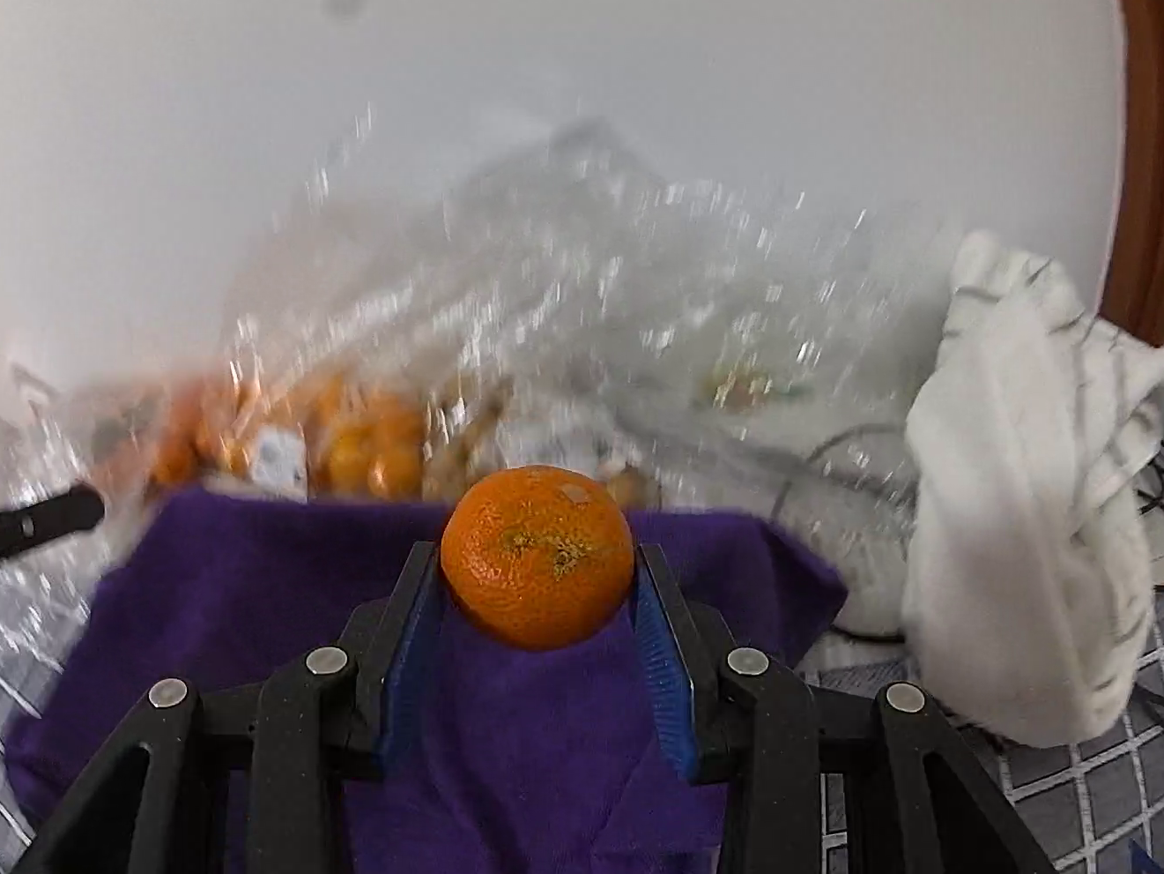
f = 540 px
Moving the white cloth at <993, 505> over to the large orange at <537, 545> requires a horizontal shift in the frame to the left.
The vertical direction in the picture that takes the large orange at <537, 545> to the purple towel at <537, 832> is down.
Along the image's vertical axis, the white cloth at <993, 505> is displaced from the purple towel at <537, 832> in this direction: up.
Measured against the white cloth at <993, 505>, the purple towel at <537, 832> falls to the left in the image.
